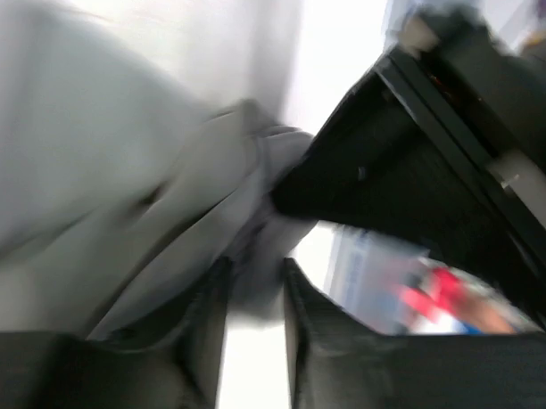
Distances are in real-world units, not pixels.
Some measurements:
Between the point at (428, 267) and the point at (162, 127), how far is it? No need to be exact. approx. 0.79 m
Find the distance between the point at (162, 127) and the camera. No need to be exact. approx. 0.11 m
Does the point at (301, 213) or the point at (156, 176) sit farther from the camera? the point at (301, 213)
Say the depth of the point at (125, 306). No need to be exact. approx. 0.11 m
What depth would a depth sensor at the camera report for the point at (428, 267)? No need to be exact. approx. 0.78 m
